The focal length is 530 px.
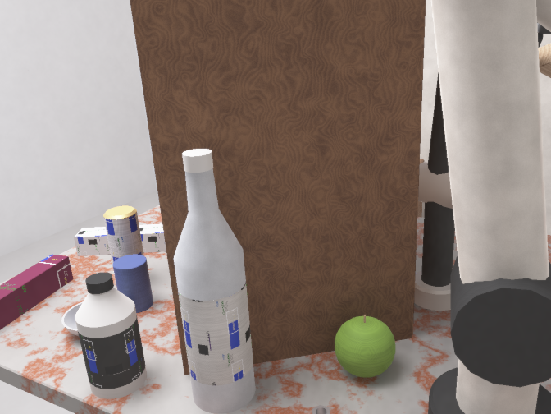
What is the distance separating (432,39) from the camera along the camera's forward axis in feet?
5.997

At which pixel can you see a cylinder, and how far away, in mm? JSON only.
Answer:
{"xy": [134, 280], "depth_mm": 818}

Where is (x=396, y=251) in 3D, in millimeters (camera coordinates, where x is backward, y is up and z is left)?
(-678, -57, -155)

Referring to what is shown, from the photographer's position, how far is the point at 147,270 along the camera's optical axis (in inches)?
32.91

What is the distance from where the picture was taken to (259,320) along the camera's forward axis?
0.679 m

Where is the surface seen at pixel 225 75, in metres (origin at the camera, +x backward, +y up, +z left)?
(-0.569, 0.139, 0.053)

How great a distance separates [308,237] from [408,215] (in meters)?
0.130

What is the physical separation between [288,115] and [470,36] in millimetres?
234

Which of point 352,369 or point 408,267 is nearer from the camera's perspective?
point 352,369

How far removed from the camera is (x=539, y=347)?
1.514 feet

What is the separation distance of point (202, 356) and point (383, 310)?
0.829 ft

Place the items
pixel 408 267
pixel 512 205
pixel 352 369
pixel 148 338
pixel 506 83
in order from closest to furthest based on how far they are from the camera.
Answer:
pixel 506 83, pixel 512 205, pixel 352 369, pixel 408 267, pixel 148 338

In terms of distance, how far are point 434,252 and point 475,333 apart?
0.303 metres

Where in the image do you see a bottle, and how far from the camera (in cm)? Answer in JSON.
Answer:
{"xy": [110, 339], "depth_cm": 62.8}

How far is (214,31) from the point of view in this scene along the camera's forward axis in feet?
1.811

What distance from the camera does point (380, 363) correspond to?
63.0cm

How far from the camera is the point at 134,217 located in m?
0.878

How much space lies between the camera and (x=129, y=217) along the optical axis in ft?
2.852

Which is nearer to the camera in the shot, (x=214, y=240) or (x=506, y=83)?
(x=506, y=83)
